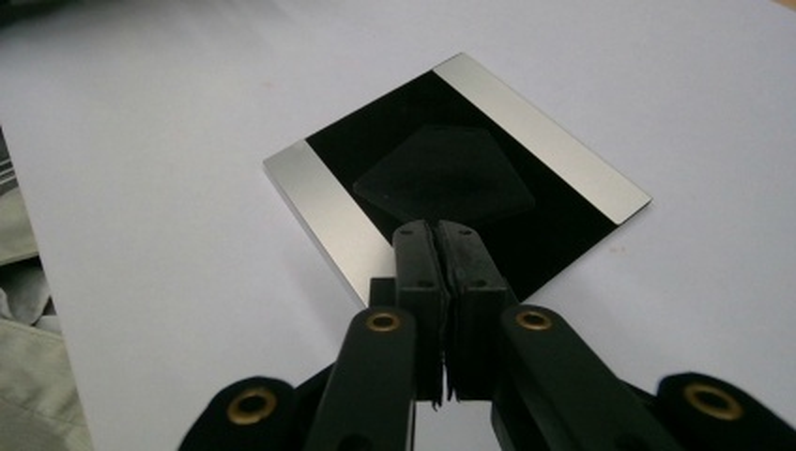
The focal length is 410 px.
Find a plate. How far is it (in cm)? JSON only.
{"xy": [451, 170], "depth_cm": 23.7}
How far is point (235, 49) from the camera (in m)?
0.309
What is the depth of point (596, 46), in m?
0.290
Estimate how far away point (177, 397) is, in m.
0.187
